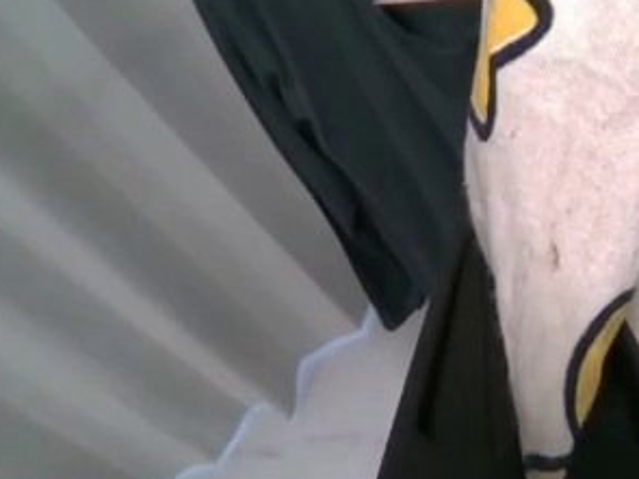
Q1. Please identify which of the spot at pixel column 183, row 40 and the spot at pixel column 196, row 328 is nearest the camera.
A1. the spot at pixel column 183, row 40

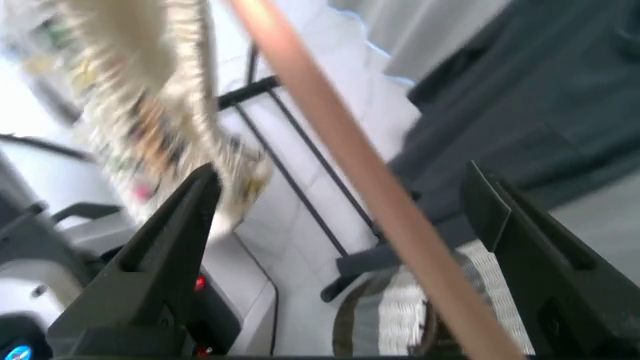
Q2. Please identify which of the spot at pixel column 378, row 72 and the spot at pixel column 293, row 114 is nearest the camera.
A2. the spot at pixel column 293, row 114

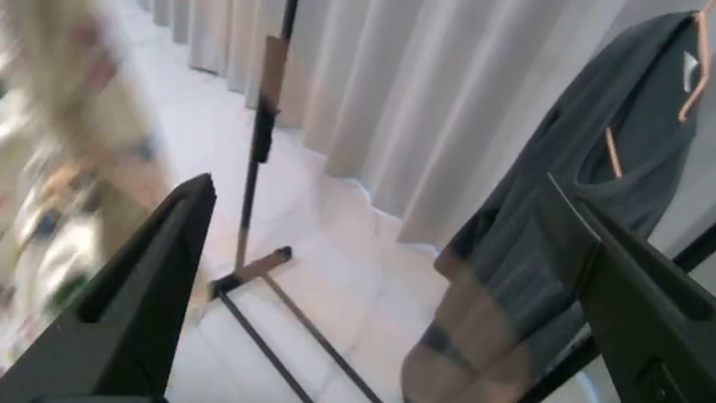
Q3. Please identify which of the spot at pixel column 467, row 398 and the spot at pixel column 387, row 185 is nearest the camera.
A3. the spot at pixel column 467, row 398

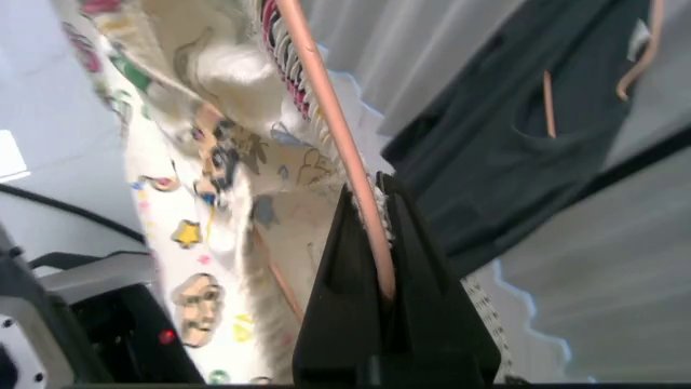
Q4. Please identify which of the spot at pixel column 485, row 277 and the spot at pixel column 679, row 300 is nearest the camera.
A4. the spot at pixel column 679, row 300

